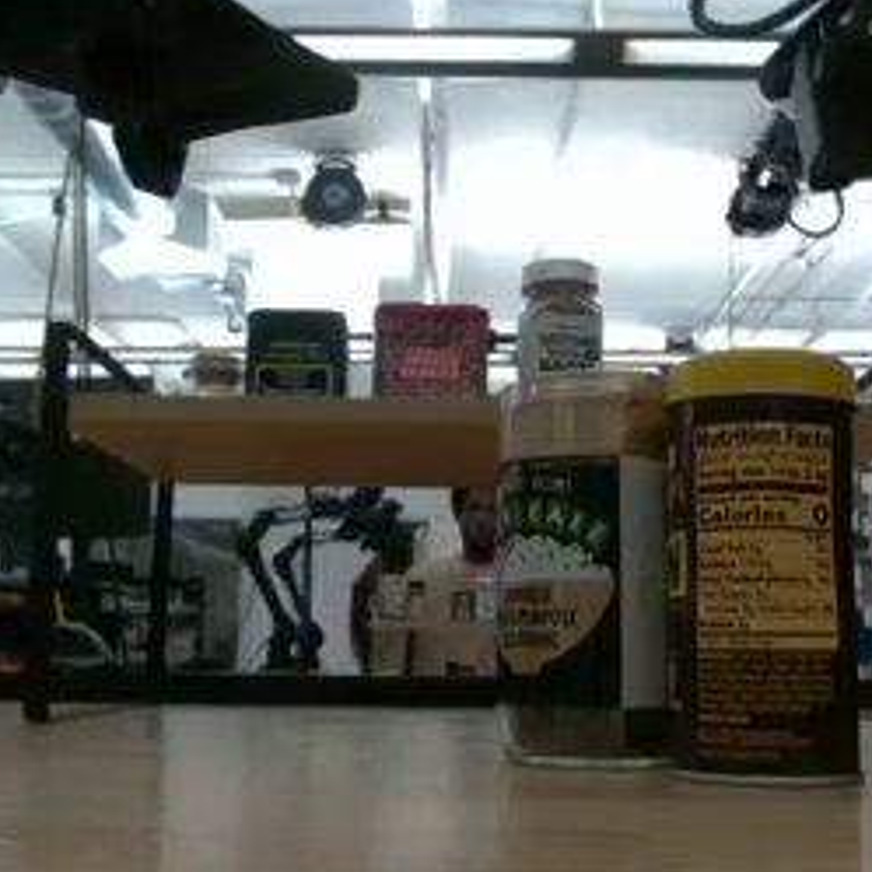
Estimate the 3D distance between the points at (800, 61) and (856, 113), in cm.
2.7
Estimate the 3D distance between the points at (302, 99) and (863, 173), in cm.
21.4
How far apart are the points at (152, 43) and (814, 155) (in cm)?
24.1
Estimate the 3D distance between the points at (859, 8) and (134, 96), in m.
0.282
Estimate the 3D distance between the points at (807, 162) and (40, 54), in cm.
28.0
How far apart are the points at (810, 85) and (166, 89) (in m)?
0.231
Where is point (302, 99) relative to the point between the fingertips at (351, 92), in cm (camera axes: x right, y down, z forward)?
-1.8, 0.6, -0.9
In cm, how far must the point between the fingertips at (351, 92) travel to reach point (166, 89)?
7.4
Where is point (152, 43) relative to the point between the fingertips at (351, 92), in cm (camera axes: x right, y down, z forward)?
-6.9, -0.4, -3.7
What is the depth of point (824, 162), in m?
0.347
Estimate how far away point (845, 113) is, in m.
0.316
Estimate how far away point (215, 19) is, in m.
0.433
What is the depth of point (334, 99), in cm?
44.7
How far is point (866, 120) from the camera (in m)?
0.315
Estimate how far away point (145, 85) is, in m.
0.453
